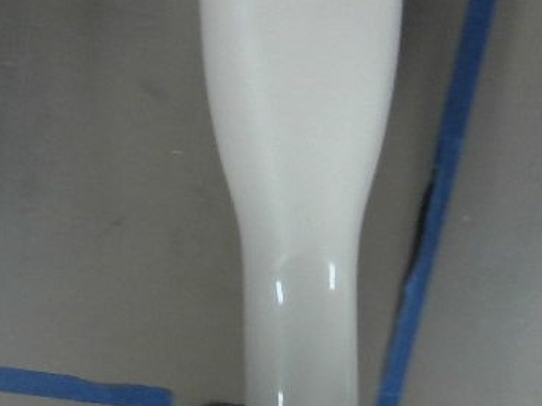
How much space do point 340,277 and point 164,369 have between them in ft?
0.495

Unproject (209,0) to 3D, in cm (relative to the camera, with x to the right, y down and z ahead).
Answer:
(-1.1, -3.5, 12.0)

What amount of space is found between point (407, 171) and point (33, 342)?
14.8 cm

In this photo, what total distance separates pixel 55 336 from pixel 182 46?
113 millimetres

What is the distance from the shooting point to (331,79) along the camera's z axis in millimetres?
119

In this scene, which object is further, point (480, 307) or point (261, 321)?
point (480, 307)

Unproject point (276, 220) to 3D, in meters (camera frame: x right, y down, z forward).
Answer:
(0.001, 0.003, 0.120)

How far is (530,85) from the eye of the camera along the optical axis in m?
0.247

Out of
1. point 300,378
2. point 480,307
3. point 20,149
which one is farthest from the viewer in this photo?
point 480,307

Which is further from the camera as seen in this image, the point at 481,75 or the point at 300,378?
the point at 481,75

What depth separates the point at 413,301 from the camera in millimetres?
261

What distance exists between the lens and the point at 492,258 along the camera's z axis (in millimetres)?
261

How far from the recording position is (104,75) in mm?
232

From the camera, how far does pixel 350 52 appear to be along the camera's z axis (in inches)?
4.72

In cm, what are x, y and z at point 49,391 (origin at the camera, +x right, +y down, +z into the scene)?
(-8.2, 7.0, 25.1)

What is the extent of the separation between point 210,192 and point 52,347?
0.267ft

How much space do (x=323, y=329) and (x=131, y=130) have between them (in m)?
0.137

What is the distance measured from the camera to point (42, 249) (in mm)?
241

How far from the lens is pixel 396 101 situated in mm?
242

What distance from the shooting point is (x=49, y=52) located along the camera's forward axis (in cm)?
22.8

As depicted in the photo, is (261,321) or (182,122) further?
(182,122)

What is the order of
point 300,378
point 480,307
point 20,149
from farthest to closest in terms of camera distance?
1. point 480,307
2. point 20,149
3. point 300,378

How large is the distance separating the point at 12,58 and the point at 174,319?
4.17 inches
